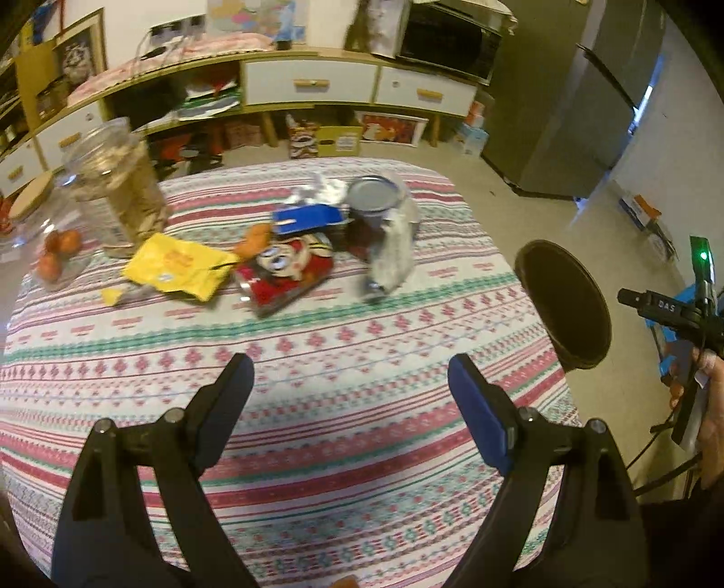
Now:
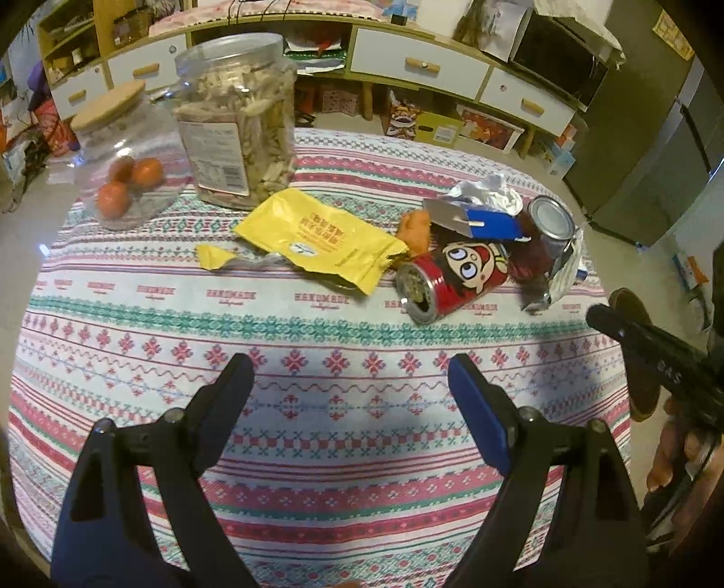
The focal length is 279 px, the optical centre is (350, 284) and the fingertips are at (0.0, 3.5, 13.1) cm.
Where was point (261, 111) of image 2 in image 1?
[120, 183]
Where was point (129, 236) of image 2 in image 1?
[63, 294]
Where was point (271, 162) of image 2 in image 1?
[144, 216]
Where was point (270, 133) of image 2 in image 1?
[137, 195]
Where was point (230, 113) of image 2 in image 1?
[101, 190]
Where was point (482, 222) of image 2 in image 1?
[293, 219]
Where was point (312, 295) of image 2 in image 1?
[177, 310]
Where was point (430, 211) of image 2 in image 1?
[270, 222]
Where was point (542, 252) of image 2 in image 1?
[368, 227]
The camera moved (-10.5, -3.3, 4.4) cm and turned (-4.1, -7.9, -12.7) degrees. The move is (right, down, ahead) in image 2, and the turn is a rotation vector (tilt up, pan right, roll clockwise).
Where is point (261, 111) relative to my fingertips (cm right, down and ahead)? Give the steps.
Same point in image 1: (120, 183)
Lens distortion: too large to triangulate
Depth by eye ~ 16.2 cm
Right of the camera ~ -6.2 cm
Down from the camera ~ -12.2 cm
Offset = (right, down, depth) - fingertips = (-6.2, -12.2, 16.2) - (0.0, 3.5, 13.1) = (-6.2, -15.7, 3.1) cm
Is that point where the fingertips would close? no
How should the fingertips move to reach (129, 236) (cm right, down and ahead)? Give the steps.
Same point in image 1: (63, 294)
Lens distortion: too large to triangulate
Depth by eye ~ 20.6 cm
Right of the camera ~ -21.5 cm
Down from the camera ~ -4.6 cm
Offset = (right, down, depth) - fingertips = (-21.5, -4.6, 20.6) - (0.0, 3.5, 13.1) = (-21.5, -8.1, 7.5) cm
Is that point where the fingertips would close? no
